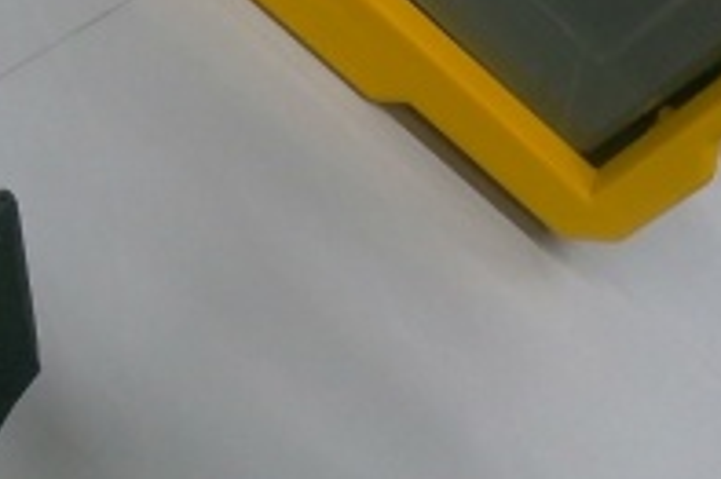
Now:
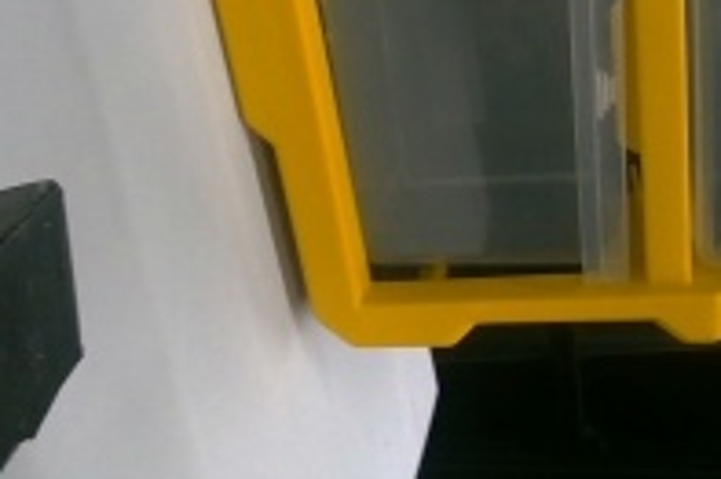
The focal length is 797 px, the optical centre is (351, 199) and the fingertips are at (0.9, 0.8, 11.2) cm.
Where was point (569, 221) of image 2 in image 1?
out of view
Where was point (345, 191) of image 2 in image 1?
[506, 102]
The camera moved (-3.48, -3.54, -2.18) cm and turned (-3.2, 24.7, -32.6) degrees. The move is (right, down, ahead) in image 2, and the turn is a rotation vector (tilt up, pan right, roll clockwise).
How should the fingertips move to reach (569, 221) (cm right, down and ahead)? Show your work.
Match in image 1: out of view, so can't triangulate
Estimated depth ≈ 22.5 cm
Right of the camera = (x - centre x) · depth / focal length = (569 - 351) · 22.5 / 797 = 6.2 cm
Down from the camera = (y - centre y) · depth / focal length = (221 - 199) · 22.5 / 797 = 0.6 cm
Offset = (right, down, depth) - fingertips = (6.2, 0.6, 22.5) - (0.9, 0.8, 11.2) = (5.3, -0.2, 11.3) cm
If I closed now, would that point be between the fingertips? no
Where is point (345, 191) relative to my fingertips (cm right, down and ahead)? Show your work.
Match in image 1: (506, 102)
Lens distortion: small
Without the rotation = (506, 102) rotated by (3.2, -24.7, 32.6) degrees = (217, 61)
Shift in y = 61 - 191 = -130 px
Pixels from centre = 61 - 199 = -138 px
Depth = (focal length · move down - pixels from centre · move ahead) / shift = (797 · (-3.54) - (-138) · (-2.18)) / (-130) = (-2821.38 - 300.84) / (-130) = -3122.22 / (-130) = 24.0 cm
Right of the camera = (x - centre x) · depth / focal length = (345 - 351) · 24.0 / 797 = -0.2 cm
Down from the camera = (y - centre y) · depth / focal length = (191 - 199) · 24.0 / 797 = -0.2 cm
Offset = (right, down, depth) - fingertips = (-0.2, -0.2, 24.0) - (0.9, 0.8, 11.2) = (-1.1, -1.0, 12.8) cm
If I closed now, would that point be between the fingertips? no
